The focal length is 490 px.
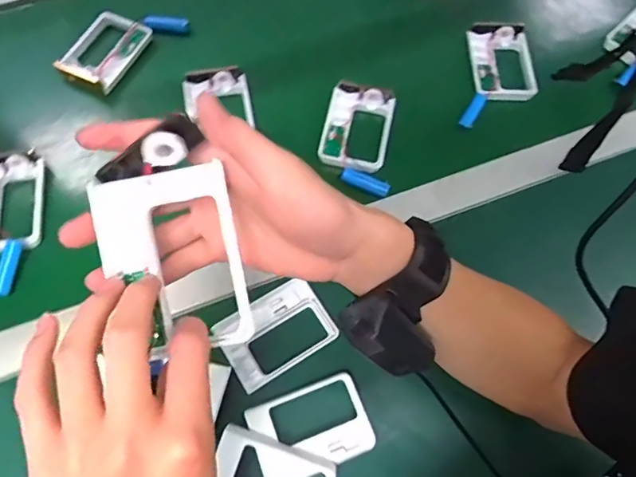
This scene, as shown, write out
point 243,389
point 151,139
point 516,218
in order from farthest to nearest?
point 516,218 > point 243,389 > point 151,139

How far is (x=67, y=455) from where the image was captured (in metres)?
0.20

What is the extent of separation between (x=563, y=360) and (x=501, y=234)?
0.574 feet

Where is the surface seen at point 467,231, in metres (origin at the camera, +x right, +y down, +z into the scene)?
(0.152, -0.007, 0.502)

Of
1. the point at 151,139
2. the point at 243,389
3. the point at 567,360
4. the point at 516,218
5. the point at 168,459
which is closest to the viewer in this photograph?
the point at 168,459

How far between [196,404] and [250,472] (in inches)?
8.57

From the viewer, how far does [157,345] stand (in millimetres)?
252

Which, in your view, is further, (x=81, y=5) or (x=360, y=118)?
(x=81, y=5)

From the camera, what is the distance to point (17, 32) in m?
0.82

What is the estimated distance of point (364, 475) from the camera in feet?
1.34

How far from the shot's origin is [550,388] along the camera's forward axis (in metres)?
0.34

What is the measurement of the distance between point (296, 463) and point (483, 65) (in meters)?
0.47

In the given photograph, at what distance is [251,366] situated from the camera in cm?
43.0

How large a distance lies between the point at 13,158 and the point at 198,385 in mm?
413

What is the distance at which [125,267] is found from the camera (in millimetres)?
251

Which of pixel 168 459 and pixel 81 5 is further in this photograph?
pixel 81 5

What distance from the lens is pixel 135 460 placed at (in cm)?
19.1

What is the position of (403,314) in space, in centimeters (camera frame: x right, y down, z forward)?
(5.1, 4.6, 29.7)

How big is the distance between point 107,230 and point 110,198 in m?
0.02

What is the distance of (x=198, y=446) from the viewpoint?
0.653 ft

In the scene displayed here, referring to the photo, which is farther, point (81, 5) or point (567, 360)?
point (81, 5)

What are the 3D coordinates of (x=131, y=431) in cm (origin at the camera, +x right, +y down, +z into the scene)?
(-7.3, 7.5, 19.2)

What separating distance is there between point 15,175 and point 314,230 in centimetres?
39.5
